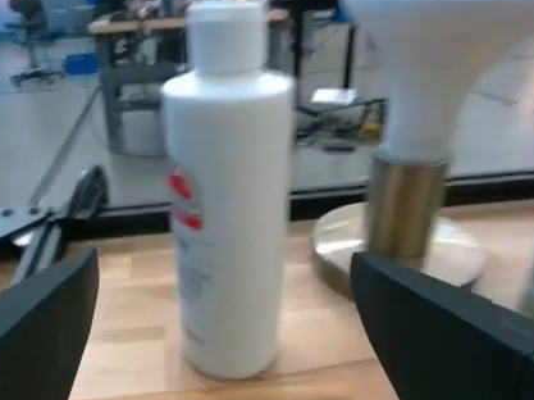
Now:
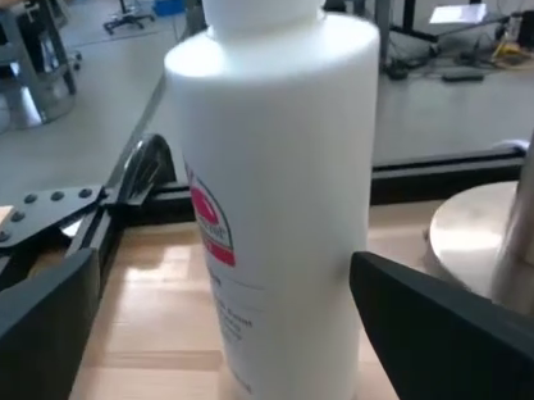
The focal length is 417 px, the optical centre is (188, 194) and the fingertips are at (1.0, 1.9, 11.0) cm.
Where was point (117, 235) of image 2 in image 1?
[64, 247]
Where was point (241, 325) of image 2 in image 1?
[201, 280]
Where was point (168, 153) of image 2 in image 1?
[104, 182]
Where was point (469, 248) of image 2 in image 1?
[339, 247]
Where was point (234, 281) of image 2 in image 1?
[201, 242]
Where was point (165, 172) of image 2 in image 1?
[104, 196]
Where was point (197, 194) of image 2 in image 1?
[176, 180]
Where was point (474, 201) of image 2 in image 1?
[339, 216]
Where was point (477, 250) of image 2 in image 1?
[345, 248]
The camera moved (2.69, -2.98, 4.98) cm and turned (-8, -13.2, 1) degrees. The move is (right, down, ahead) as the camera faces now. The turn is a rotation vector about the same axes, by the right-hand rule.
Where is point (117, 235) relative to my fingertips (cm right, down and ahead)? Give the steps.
Same point in image 1: (64, 247)
Lens distortion: small
With the camera's turn undone = (64, 247) rotated by (8, 13.2, -1) degrees = (165, 189)
Shift in x = 165 - 117 = 48 px
Pixels from centre = 165 - 188 = -23 px
Depth = (focal length * move right - pixels from centre * move ahead) / shift = (417 * 2.69 - (-23) * 4.98) / 48 = (1121.73 - (-114.54)) / 48 = 1236.27 / 48 = 25.8 cm
Right of the camera = (x - centre x) * depth / focal length = (117 - 188) * 25.8 / 417 = -4.4 cm
Down from the camera = (y - centre y) * depth / focal length = (235 - 194) * 25.8 / 417 = 2.5 cm
From the fingertips = (right, down, depth) - fingertips = (-4.4, 2.5, 25.8) - (1.0, 1.9, 11.0) = (-5.4, 0.6, 14.8) cm
Would the fingertips close on that exact spot? no
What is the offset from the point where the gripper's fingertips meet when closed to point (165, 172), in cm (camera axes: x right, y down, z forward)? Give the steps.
Same point in image 1: (104, 196)
Lens distortion: small
With the camera's turn undone = (104, 196) rotated by (8, 13.2, -1) degrees = (201, 138)
Shift in x = 201 - 165 = 36 px
Pixels from centre = 201 - 188 = 13 px
Depth = (focal length * move right - pixels from centre * move ahead) / shift = (417 * 2.69 - 13 * 4.98) / 36 = (1121.73 - 64.74) / 36 = 1056.99 / 36 = 29.4 cm
Right of the camera = (x - centre x) * depth / focal length = (165 - 188) * 29.4 / 417 = -1.6 cm
Down from the camera = (y - centre y) * depth / focal length = (172 - 194) * 29.4 / 417 = -1.6 cm
From the fingertips = (right, down, depth) - fingertips = (-1.6, -1.6, 29.4) - (1.0, 1.9, 11.0) = (-2.6, -3.5, 18.4) cm
Would the fingertips close on that exact spot? no
